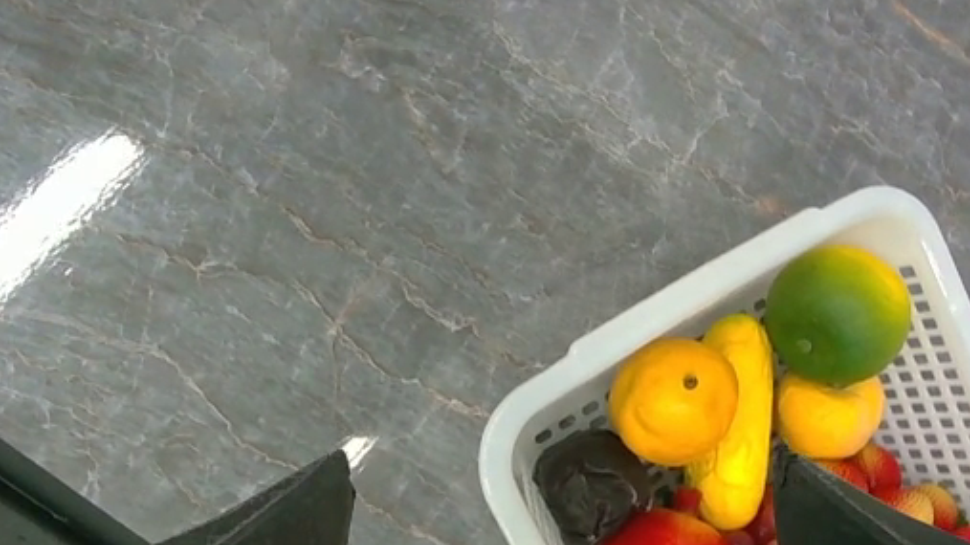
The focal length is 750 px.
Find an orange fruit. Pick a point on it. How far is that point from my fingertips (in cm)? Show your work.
Where the fingertips would meet: pixel (560, 473), depth: about 14.9 cm
Orange fruit: pixel (674, 396), depth: about 34.5 cm
Forward = object depth - fingertip depth = 34.5 - 14.9 = 19.6 cm
Right of the fingertips: about 5.0 cm
Down from the fingertips: about -0.8 cm
Distance = sqrt(forward^2 + right^2 + down^2) = sqrt(19.6^2 + 5.0^2 + (-0.8)^2) = 20.2 cm
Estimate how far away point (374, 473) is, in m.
0.396
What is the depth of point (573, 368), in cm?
31.8
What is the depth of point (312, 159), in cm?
37.9
